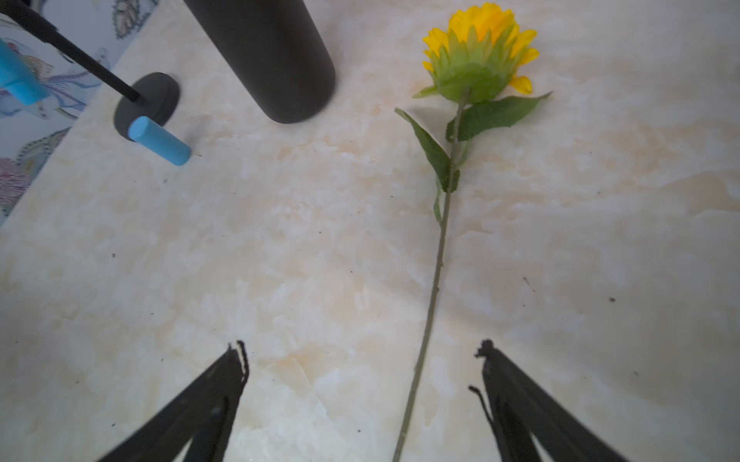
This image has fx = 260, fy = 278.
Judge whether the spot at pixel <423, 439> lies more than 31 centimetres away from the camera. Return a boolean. false
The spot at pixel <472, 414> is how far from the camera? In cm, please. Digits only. 17.3
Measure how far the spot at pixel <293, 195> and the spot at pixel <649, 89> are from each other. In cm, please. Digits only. 32.0
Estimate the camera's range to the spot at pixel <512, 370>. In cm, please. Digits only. 7.9
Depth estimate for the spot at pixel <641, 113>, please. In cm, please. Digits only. 20.3
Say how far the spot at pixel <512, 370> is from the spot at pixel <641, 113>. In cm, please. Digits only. 24.7
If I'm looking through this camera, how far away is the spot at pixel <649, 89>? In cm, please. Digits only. 20.8
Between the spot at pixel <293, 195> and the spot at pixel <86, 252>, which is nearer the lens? spot at pixel <293, 195>
